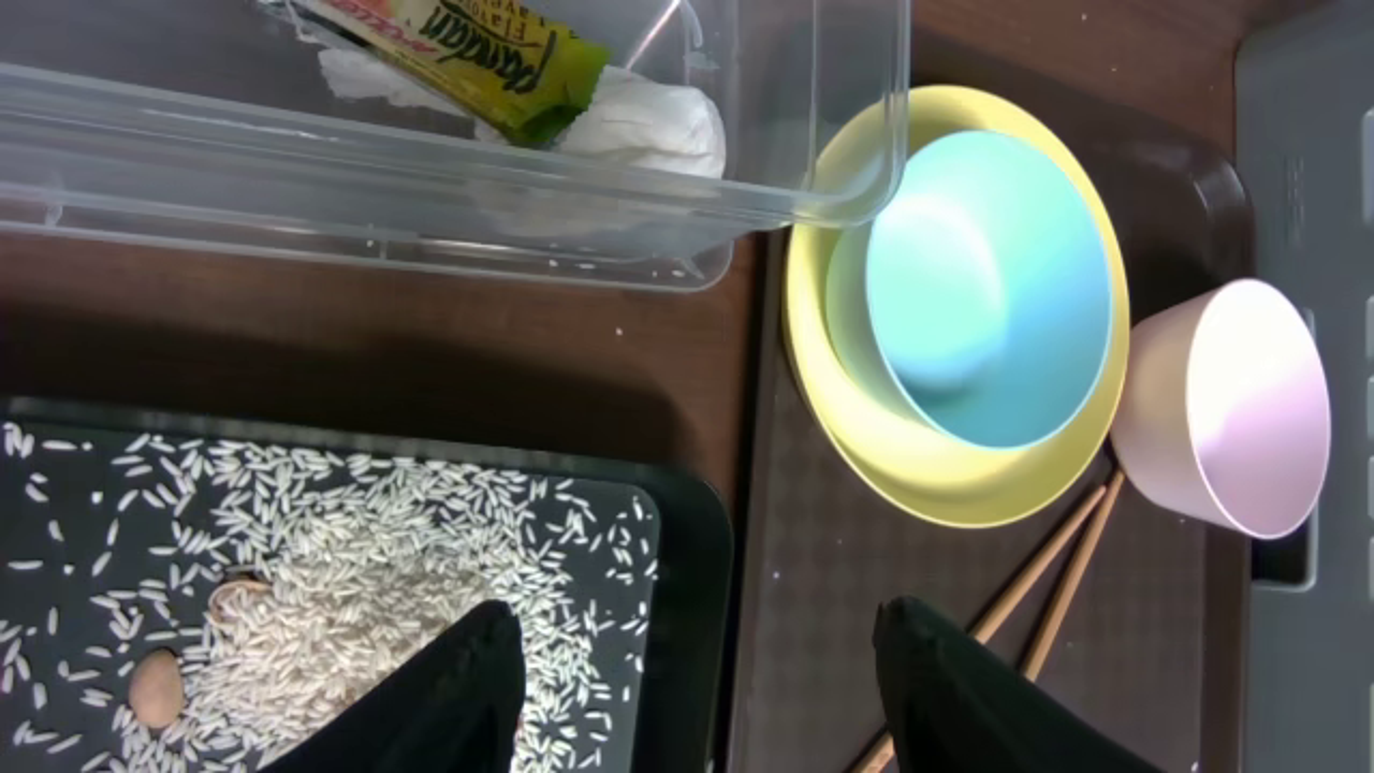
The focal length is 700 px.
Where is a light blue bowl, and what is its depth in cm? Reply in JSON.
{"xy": [984, 271], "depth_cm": 31.4}
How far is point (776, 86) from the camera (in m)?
0.23
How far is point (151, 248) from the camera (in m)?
0.20
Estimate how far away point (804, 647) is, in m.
0.28
